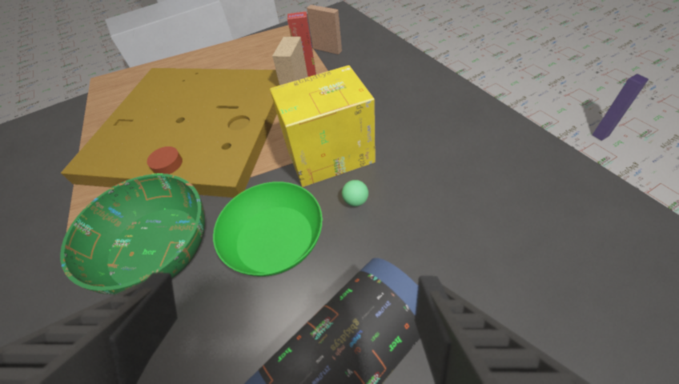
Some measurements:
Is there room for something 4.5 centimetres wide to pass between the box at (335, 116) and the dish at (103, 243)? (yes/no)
yes
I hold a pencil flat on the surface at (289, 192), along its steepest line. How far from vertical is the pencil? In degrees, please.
25°
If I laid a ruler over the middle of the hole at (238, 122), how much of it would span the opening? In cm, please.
2.8 centimetres
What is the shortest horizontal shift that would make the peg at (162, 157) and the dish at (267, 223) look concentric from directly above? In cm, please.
16.1 centimetres
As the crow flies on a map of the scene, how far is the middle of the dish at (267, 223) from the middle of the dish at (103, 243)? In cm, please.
12.2 centimetres
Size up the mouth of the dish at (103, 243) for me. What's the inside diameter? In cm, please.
11.8 centimetres
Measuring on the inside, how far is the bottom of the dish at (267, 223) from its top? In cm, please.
2.5 centimetres
